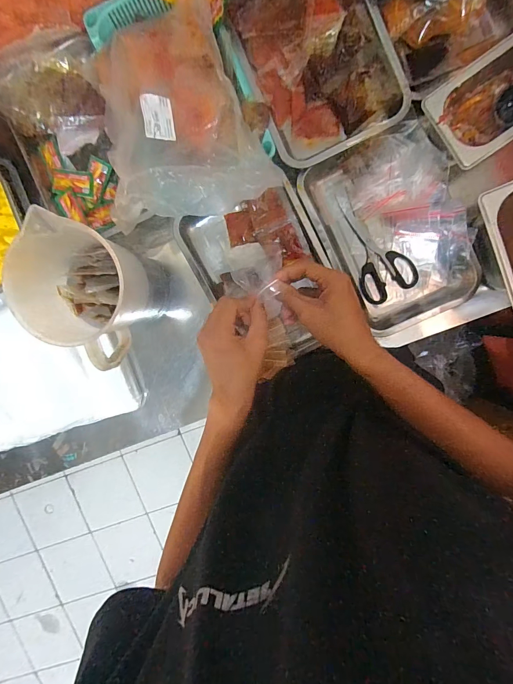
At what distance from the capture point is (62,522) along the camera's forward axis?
1577mm

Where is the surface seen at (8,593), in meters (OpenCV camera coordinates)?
(-1.159, 1.178, 1.587)

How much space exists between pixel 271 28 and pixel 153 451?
1.514 m

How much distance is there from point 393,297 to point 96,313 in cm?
48.5

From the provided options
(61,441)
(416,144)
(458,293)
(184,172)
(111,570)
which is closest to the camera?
(184,172)

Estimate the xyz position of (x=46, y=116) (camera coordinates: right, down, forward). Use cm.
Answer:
(-33.5, -36.1, 54.5)

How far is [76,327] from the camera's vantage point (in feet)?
1.623

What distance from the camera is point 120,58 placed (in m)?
0.469

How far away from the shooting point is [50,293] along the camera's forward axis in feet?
1.551

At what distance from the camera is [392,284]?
577mm

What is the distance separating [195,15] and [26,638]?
2377 millimetres

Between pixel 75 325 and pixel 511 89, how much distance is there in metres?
0.692

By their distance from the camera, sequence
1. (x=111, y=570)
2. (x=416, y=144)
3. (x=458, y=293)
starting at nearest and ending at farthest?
(x=416, y=144)
(x=458, y=293)
(x=111, y=570)

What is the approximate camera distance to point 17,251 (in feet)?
1.333

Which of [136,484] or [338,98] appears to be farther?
[136,484]

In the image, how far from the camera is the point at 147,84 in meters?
0.470

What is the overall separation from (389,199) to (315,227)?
12.6 centimetres

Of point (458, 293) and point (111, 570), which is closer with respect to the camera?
point (458, 293)

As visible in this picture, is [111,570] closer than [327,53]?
No

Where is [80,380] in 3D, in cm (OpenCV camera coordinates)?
(-32.4, 7.1, 63.0)

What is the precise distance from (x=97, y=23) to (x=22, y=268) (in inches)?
15.33

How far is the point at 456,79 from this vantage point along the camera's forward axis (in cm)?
44.0

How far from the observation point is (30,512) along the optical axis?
4.883 feet
